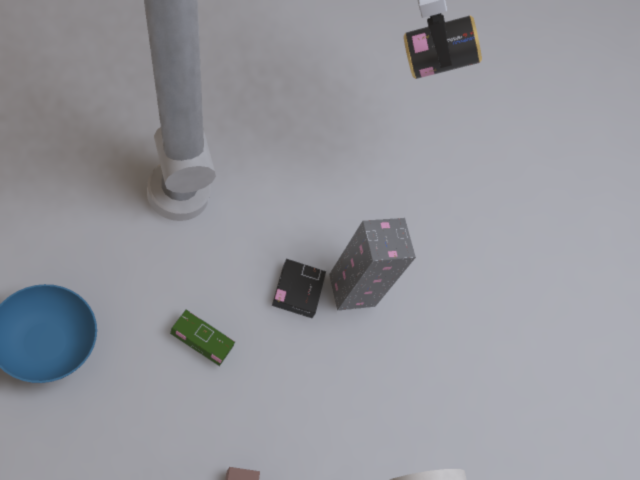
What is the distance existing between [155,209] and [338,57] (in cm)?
54.3

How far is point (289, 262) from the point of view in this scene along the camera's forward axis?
1.37 m

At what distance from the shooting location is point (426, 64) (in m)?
1.19

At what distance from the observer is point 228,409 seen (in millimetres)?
1250

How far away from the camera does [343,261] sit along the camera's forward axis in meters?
1.32

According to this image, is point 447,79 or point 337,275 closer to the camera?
point 337,275

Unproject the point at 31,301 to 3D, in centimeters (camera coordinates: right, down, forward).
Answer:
(-45.6, 9.7, 122.8)

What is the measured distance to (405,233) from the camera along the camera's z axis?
1232 millimetres

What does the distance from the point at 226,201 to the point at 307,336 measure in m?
0.29

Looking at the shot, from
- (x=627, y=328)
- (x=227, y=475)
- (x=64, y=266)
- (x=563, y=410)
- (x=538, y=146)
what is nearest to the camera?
(x=227, y=475)

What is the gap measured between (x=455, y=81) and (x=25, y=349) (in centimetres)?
103.4

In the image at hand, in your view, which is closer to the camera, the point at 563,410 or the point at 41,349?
the point at 41,349

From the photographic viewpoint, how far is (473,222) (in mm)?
1535

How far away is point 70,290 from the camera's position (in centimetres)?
122.4

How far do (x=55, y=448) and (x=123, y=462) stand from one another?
10.2 centimetres

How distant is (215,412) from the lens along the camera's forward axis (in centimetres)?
124.3

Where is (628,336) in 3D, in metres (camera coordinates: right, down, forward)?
(0.598, 0.187, 1.504)
